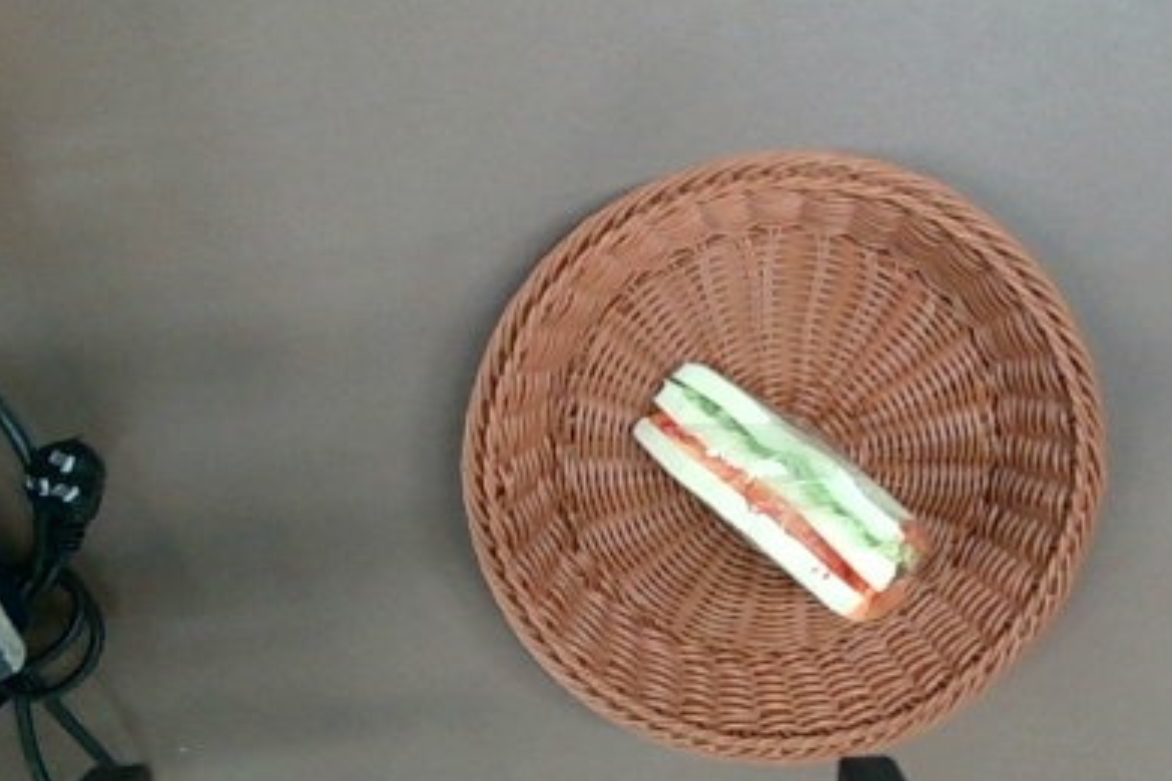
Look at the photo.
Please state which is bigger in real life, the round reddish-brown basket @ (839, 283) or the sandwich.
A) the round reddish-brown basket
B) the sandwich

A

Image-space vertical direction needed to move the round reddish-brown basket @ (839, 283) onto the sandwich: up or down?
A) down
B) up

A

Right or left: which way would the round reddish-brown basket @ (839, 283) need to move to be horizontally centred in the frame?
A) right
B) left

B

